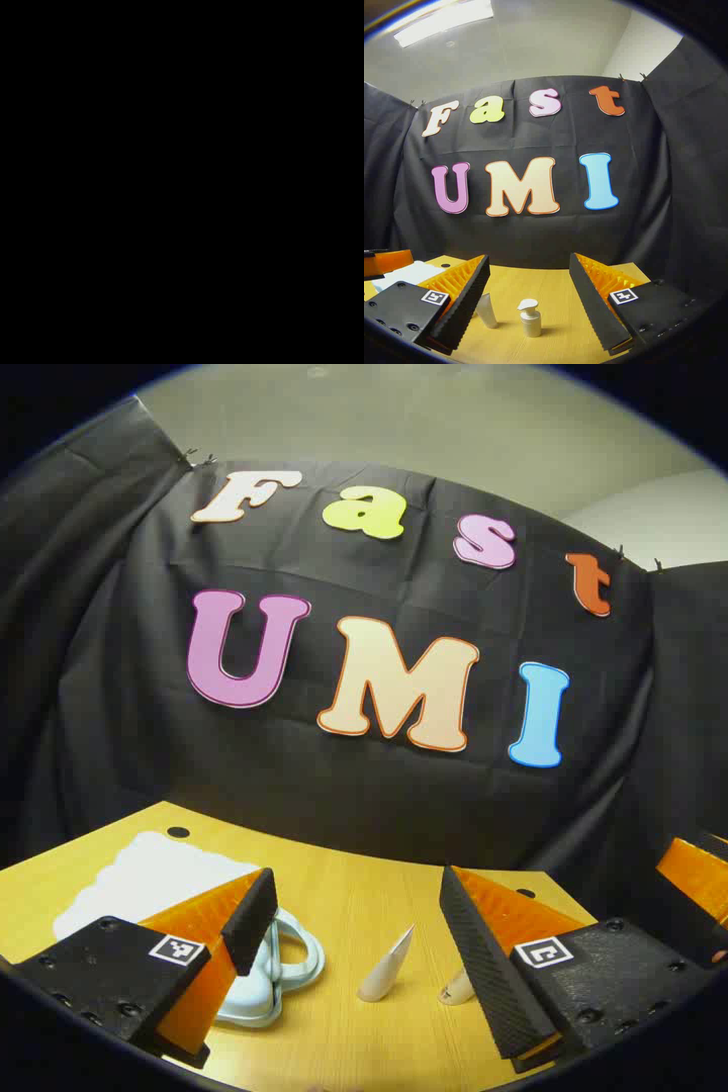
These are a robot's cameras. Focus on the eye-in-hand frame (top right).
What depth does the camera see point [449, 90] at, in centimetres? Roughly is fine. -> About 120 cm.
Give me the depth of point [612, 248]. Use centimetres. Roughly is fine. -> About 69 cm.
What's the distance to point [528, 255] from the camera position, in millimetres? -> About 730 mm.
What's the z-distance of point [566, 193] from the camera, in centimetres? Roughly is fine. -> About 76 cm.
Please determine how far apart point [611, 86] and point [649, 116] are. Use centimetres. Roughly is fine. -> About 36 cm.
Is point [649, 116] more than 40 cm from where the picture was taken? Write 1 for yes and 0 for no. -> 1
